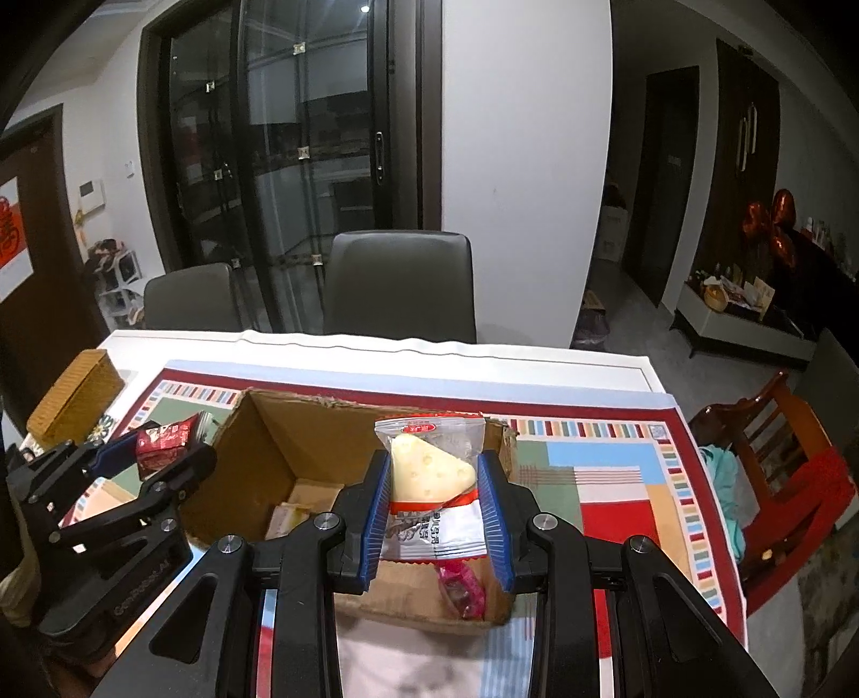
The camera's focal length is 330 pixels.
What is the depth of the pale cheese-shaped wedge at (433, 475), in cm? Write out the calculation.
Actual size: about 2.0 cm
Edge pixels: (433, 445), (433, 503)
Apparent size = 503 - 445 = 58 px
Depth = focal length * actual size / apparent size = 330 * 2.0 / 58 = 11.4 cm
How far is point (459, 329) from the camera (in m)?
0.796
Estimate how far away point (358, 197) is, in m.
1.204
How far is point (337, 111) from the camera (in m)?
0.958
